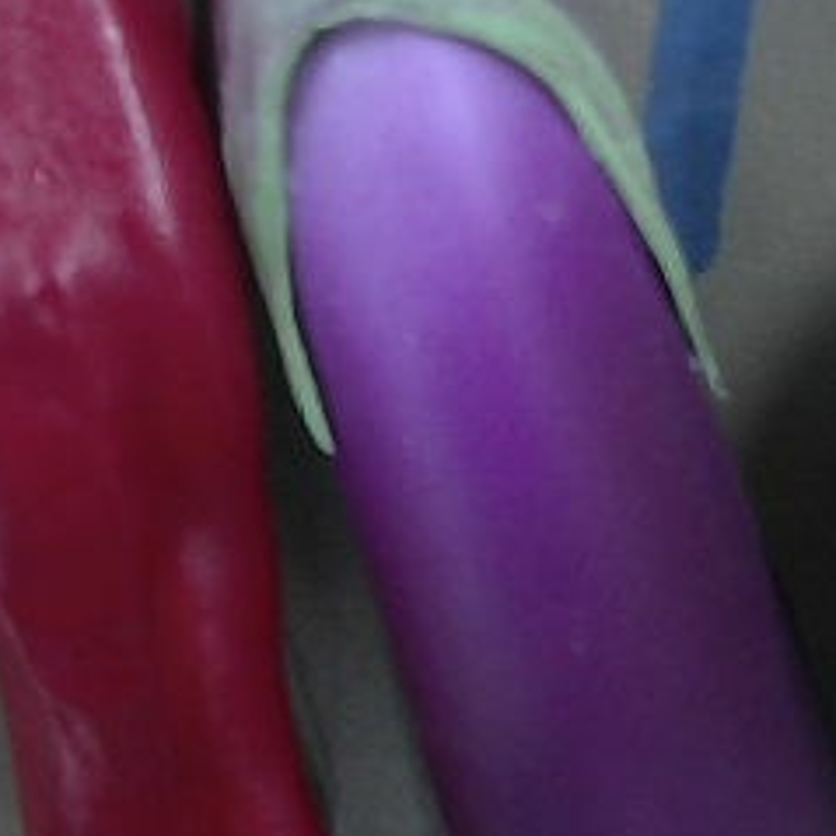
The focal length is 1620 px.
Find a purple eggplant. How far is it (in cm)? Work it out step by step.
Pixel: (480, 292)
Edges: (321, 441), (699, 324)
Apparent size = sqrt((699 - 321)^2 + (441 - 324)^2) = 396 px
Real size ≈ 3.6 cm
Depth = focal length * real size / apparent size = 1620 * 3.6 / 396 = 14.7 cm
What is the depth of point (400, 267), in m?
0.135
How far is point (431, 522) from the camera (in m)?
0.136
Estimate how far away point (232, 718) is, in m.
0.150
